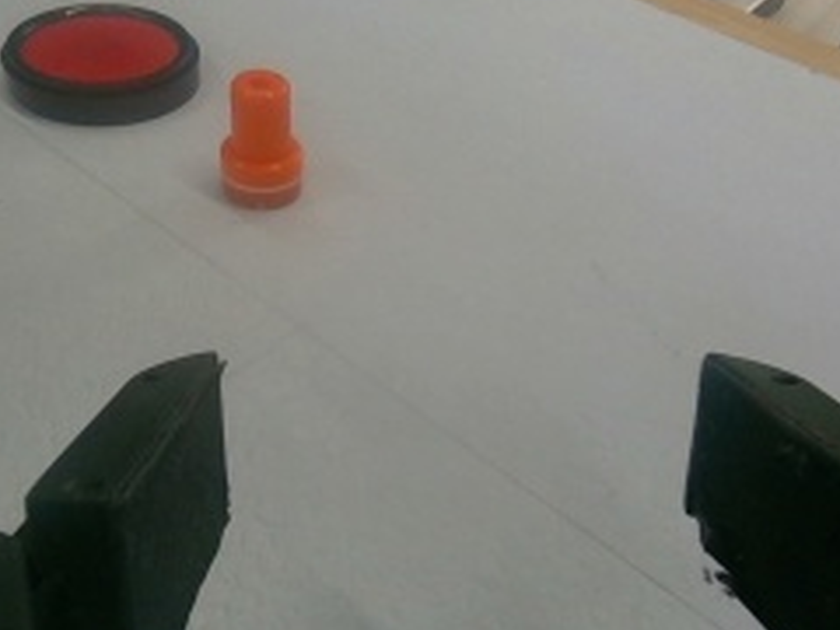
How long is the orange knob-handled stamp physically? 4.0 centimeters
Is the orange knob-handled stamp small enough across to fit a 1 centimeter opening? Return a boolean. False
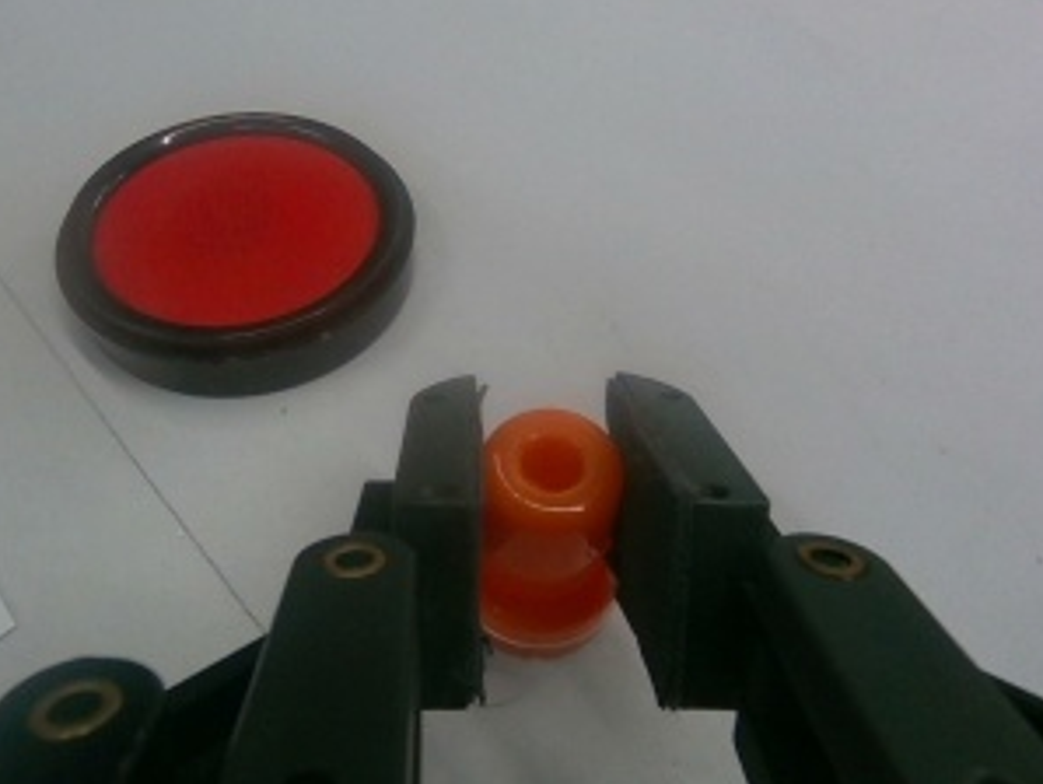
Is the black-rimmed red disc small enough across to fit a 5 centimeters opening? Return a boolean. False
